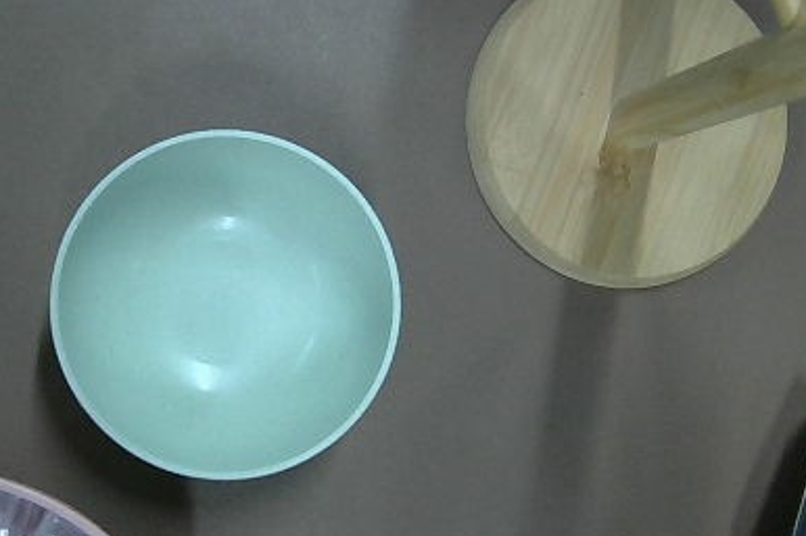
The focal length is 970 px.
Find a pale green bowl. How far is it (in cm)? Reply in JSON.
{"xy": [228, 301], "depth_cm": 41.7}
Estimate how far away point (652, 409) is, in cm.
44.3
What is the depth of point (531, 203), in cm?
43.0
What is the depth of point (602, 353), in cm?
44.2
